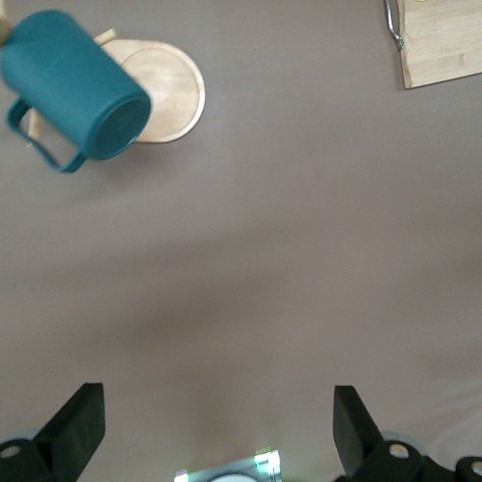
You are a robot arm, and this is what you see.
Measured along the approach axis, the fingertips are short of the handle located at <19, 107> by 188 mm.
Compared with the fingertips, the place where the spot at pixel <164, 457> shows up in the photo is lower.
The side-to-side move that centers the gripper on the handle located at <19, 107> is 187 mm to the left.
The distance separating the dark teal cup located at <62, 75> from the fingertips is 269 mm.
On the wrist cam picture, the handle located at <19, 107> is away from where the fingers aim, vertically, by 167 mm up.
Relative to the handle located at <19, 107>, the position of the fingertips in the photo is lower.
